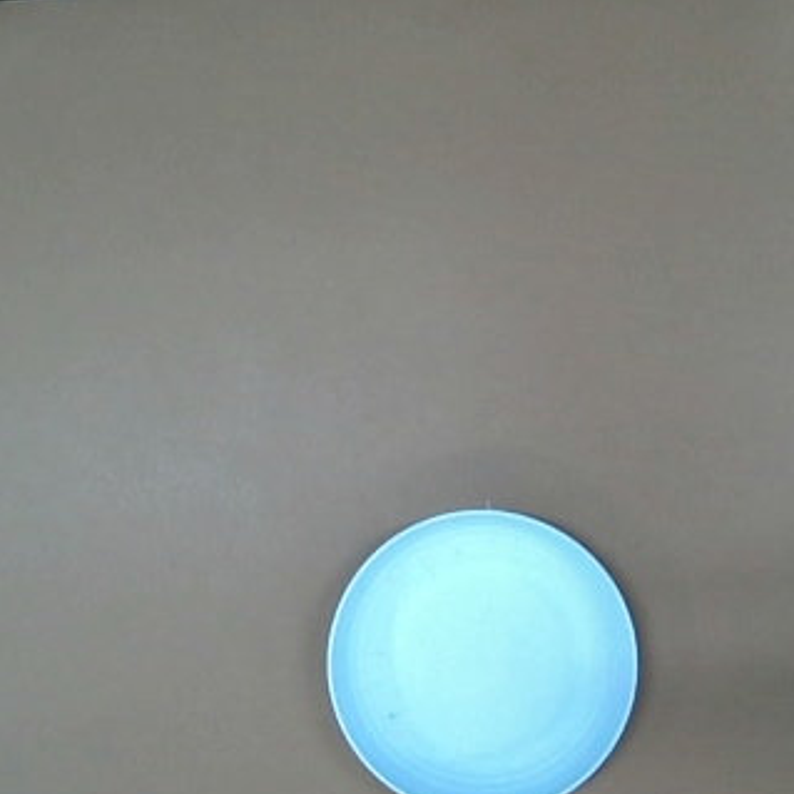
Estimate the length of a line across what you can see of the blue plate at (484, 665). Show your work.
True size ~ 20.0 cm
Edge pixels: (327, 665), (638, 665)
Apparent size = 638 - 327 = 311 px
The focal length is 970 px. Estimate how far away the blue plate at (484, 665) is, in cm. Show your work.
Distance = focal length * true size / apparent size = 970 * 20.0 / 311 = 62.4 cm
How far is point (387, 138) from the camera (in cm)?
63.9
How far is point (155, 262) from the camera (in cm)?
64.1
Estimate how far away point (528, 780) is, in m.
0.626
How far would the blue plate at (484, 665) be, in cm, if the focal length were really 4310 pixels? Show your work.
Distance = focal length * true size / apparent size = 4310 * 20.0 / 311 = 277.2 cm
